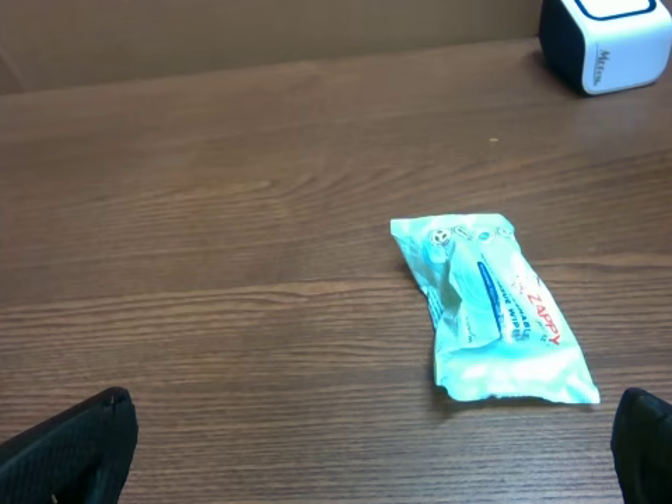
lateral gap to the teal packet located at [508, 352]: right: 0.074 m
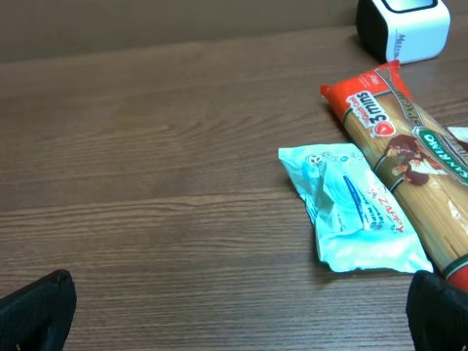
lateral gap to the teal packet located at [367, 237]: right: 0.098 m
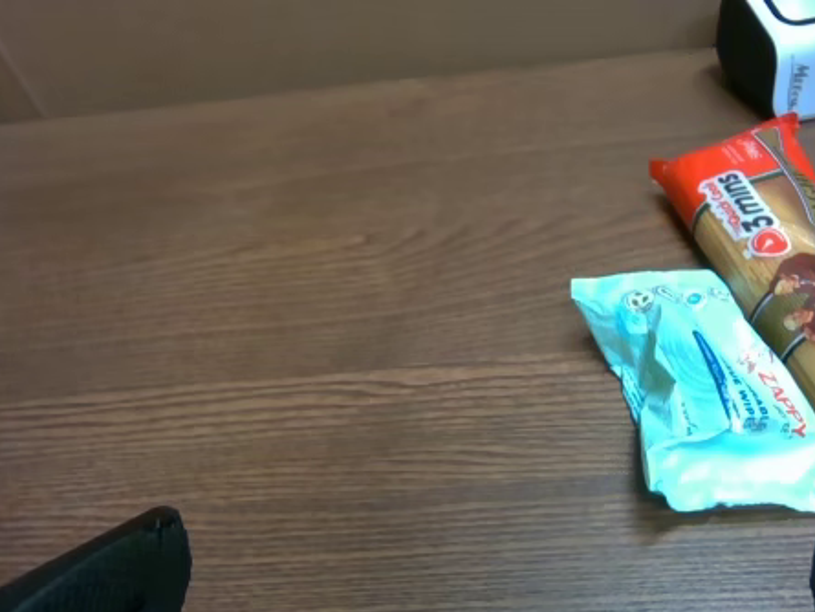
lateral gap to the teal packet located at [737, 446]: right: 0.098 m
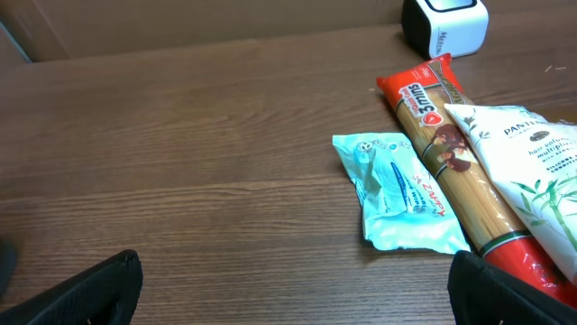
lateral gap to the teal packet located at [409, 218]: right: 0.097 m
